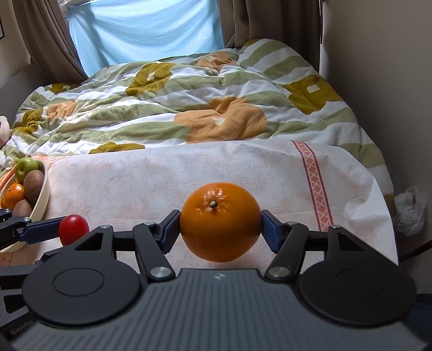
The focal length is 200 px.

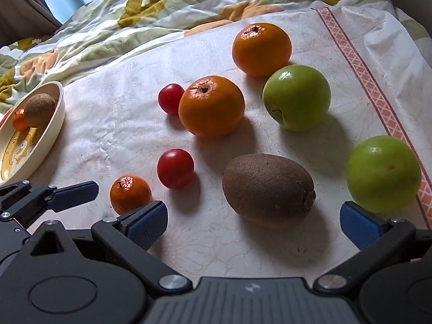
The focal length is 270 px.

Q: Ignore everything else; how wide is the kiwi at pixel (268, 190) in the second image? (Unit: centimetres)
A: 6.3
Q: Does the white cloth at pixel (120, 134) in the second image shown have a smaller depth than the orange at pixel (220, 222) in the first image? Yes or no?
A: No
